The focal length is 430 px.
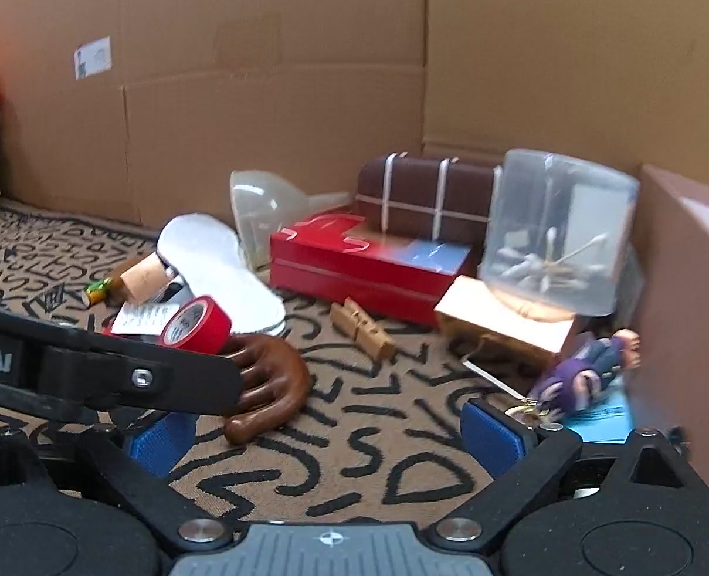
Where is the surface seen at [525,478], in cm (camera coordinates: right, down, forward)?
(3.2, 3.5, 7.1)

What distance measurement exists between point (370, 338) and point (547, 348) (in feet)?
0.356

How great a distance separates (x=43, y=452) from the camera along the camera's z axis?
2.75 inches

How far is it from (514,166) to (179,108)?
34.4cm

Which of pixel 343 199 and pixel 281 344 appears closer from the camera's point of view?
pixel 281 344

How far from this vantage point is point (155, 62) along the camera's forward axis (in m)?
0.397

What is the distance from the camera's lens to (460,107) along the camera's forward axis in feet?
1.063

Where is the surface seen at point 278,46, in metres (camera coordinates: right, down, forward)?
(-0.067, -0.220, 0.352)

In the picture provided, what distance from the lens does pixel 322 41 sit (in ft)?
1.110

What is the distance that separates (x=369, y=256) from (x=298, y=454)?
14.8cm

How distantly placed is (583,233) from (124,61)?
49.6cm

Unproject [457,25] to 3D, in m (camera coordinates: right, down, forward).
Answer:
(0.083, -0.206, 0.294)

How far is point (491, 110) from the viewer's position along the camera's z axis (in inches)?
12.39

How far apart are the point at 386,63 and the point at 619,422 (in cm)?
31.2

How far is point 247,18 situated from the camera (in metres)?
0.347

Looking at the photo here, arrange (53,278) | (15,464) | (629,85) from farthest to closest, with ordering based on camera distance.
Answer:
(53,278) > (629,85) > (15,464)

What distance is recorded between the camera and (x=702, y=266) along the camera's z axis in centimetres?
14.6

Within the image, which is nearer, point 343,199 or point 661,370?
point 661,370

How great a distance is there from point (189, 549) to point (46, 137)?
69.3 centimetres

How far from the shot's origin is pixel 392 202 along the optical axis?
0.328 meters

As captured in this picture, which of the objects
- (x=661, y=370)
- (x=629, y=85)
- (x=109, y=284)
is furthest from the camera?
(x=109, y=284)

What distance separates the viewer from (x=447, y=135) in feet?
1.108

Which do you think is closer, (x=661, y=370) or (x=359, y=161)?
(x=661, y=370)
